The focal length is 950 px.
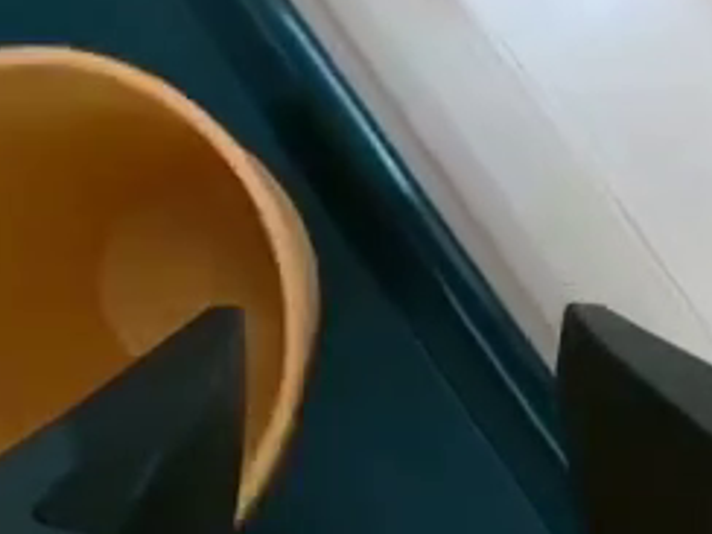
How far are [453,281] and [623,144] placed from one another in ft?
0.173

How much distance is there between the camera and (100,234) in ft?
0.743

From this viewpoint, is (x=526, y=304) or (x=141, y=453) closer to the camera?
(x=141, y=453)

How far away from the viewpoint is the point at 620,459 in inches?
3.53

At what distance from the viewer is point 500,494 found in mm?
235

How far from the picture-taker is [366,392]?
0.237 meters

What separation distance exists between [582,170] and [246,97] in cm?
8.4

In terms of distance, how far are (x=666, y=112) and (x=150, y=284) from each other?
13.2 cm

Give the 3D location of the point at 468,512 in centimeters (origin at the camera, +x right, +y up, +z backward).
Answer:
(2.7, -5.9, -23.7)

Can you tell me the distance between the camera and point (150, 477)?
0.223 feet

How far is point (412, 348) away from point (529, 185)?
49mm

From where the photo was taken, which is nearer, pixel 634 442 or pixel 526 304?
pixel 634 442

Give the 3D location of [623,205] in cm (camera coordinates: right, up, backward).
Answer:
(6.4, 1.5, -23.0)

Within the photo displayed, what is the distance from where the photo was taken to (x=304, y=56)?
22.5 centimetres

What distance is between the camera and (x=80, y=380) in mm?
215

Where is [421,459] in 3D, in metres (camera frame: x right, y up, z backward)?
(0.016, -0.046, -0.237)

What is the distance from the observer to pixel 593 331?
9.7cm

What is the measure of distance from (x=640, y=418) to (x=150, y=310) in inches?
6.61

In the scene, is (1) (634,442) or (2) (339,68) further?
(2) (339,68)

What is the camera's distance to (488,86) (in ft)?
0.761

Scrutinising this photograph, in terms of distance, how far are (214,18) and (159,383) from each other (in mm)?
167
